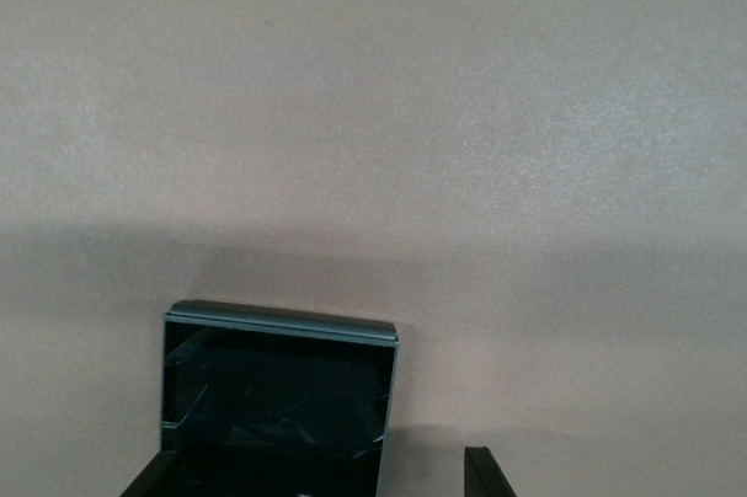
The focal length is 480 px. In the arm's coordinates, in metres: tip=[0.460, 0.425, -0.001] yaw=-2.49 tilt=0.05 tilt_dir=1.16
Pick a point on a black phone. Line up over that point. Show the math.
Black phone: at (277, 431)
Where the gripper would land: (324, 458)
Error right in the image ≈ -0.014 m
Error up in the image ≈ 0.015 m
Image right, in the arm's axes = (cos(yaw), sin(yaw)) = (cos(-2.49), sin(-2.49)) = (-0.795, -0.606)
Image up, in the arm's axes = (-sin(yaw), cos(yaw)) = (0.606, -0.795)
Move = error right · image right + error up · image up = -0.014 · (-0.795, -0.606) + 0.015 · (0.606, -0.795) = (0.020, -0.003) m
Goal = tip + move = (0.460, 0.425) + (0.020, -0.003) = (0.480, 0.422) m
Length of the move = √(0.020² + (-0.003)²) = 0.02022 m
Lined up before moving (within 0.02 m)? 0.02022 ≥ 0.02, so no
